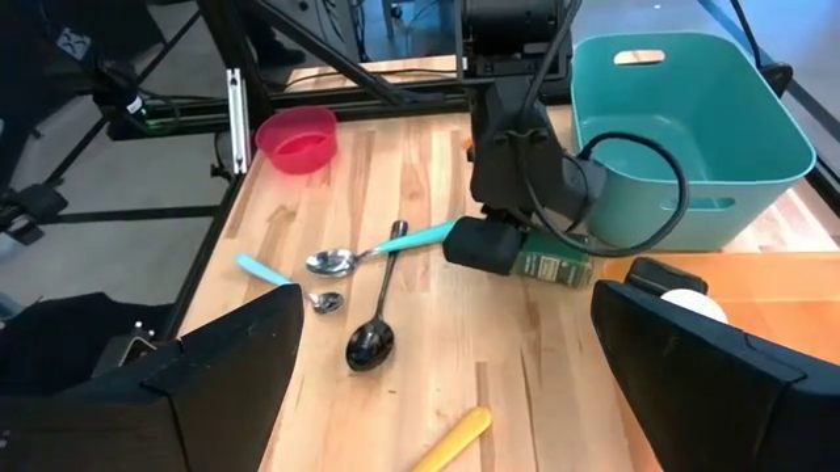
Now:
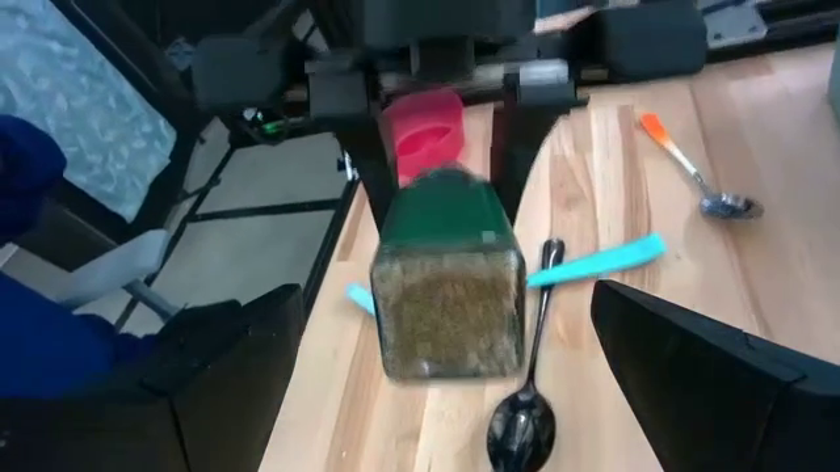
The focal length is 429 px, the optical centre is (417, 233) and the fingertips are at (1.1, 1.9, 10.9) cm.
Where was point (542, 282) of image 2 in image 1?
[390, 248]
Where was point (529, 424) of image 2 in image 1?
[376, 334]
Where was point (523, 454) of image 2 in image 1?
[371, 349]
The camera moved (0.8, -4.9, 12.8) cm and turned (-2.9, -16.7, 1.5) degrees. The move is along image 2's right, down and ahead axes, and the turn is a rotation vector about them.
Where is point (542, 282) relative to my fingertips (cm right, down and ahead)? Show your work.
In image 1: (390, 248)
Lens distortion: small
Corrected for the turn = (390, 248) rotated by (2.9, 16.7, -1.5) degrees = (517, 225)
Shift in y = 225 - 282 = -57 px
Pixels from centre = 225 - 233 = -8 px
Depth = (focal length * move down - pixels from centre * move ahead) / shift = (429 * (-4.9) - (-8) * 12.8) / (-57) = (-2102.1 - (-102.4)) / (-57) = -1999.7 / (-57) = 35.1 cm
Right of the camera = (x - centre x) * depth / focal length = (542 - 417) * 35.1 / 429 = 10.2 cm
Down from the camera = (y - centre y) * depth / focal length = (282 - 233) * 35.1 / 429 = 4.0 cm
Offset = (right, down, depth) - fingertips = (10.2, 4.0, 35.1) - (1.1, 1.9, 10.9) = (9.1, 2.1, 24.2) cm
Between the fingers? no
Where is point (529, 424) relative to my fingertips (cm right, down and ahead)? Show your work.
In image 1: (376, 334)
Lens distortion: small
Corrected for the turn = (376, 334) rotated by (2.9, 16.7, -1.5) degrees = (504, 312)
Shift in y = 312 - 424 = -112 px
Pixels from centre = 312 - 233 = 79 px
Depth = (focal length * move down - pixels from centre * move ahead) / shift = (429 * (-4.9) - 79 * 12.8) / (-112) = (-2102.1 - 1011.2) / (-112) = -3113.3 / (-112) = 27.8 cm
Right of the camera = (x - centre x) * depth / focal length = (529 - 417) * 27.8 / 429 = 7.3 cm
Down from the camera = (y - centre y) * depth / focal length = (424 - 233) * 27.8 / 429 = 12.4 cm
Offset = (right, down, depth) - fingertips = (7.3, 12.4, 27.8) - (1.1, 1.9, 10.9) = (6.2, 10.5, 16.9) cm
Between the fingers? no
